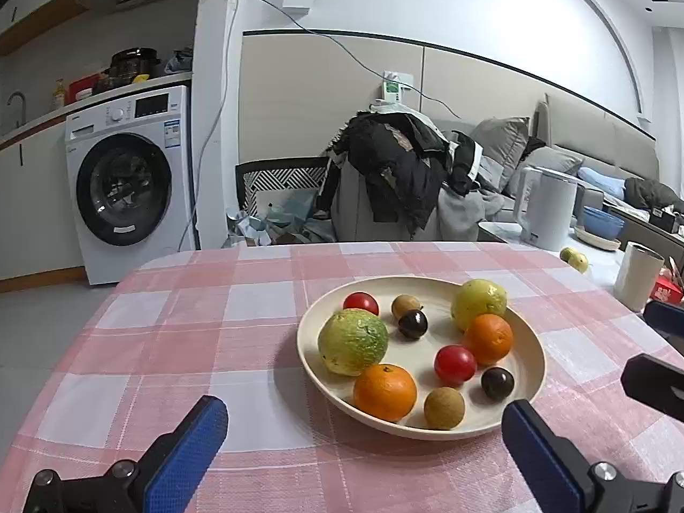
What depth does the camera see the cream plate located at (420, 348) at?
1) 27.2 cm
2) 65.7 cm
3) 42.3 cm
1)
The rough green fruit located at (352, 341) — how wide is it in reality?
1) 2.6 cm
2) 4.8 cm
2)
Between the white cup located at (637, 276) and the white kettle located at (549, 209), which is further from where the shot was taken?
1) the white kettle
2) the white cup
1)
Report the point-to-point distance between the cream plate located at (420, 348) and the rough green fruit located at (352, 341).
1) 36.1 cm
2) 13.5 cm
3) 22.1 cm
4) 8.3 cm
4)
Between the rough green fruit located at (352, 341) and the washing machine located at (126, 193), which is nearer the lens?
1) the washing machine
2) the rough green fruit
2)
